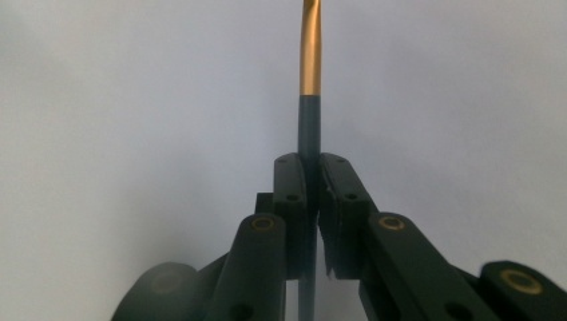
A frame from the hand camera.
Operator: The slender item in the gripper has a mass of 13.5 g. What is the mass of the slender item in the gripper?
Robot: Its mass is 13.5 g.
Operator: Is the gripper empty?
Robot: No, it isn't.
Operator: Could you estimate how far the dark pencil @ (308,127) is from the camera? I need it in mm.
Robot: The depth at the dark pencil @ (308,127) is 86 millimetres.
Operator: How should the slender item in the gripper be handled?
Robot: Hold it gently but firmly around its shaft so that it doesn't slip or bend.
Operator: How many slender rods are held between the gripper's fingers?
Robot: There is one slender rod between the fingers.
Operator: Are the camera and the point at (499,191) separated by more than 300 millimetres? True or false?
Robot: false
Operator: What's the depth to the point at (332,52)? I need it in mm.
Robot: The distance between the camera and the point at (332,52) comes out to 157 millimetres.
Operator: Looking at this photo, would you say the point at (186,28) is nearer to the camera than the point at (527,245)? True or false?
Robot: false
